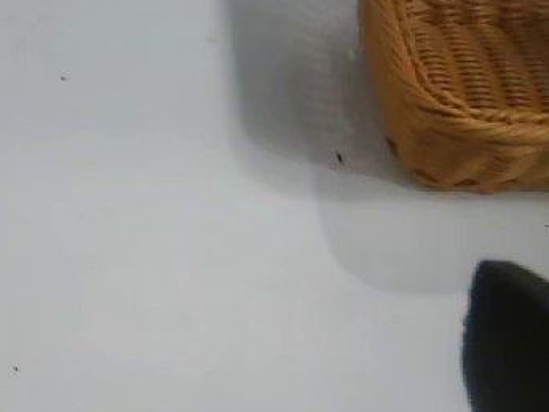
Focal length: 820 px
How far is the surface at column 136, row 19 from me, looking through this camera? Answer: 52 centimetres
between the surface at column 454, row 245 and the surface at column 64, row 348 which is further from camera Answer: the surface at column 454, row 245
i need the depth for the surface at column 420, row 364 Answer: 42 centimetres
